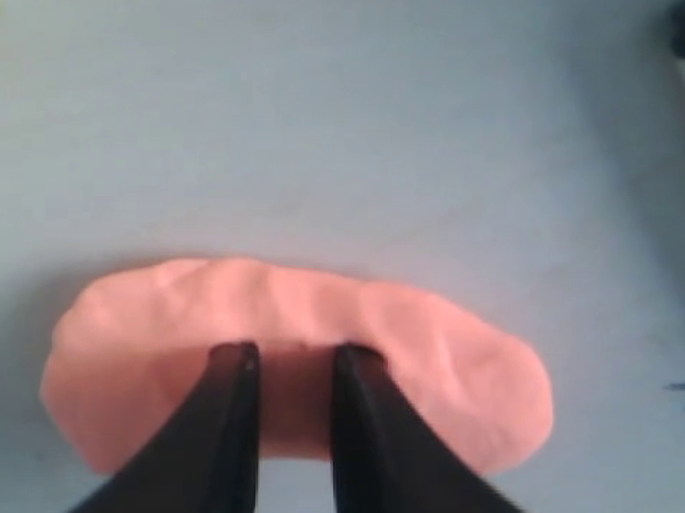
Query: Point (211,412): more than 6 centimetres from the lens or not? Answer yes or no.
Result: yes
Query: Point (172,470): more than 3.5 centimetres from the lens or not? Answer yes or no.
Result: yes
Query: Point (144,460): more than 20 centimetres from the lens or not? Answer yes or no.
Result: no
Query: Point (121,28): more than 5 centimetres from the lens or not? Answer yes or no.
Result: yes
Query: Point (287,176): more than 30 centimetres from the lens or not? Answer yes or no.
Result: no
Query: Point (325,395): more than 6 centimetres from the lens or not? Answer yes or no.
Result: yes
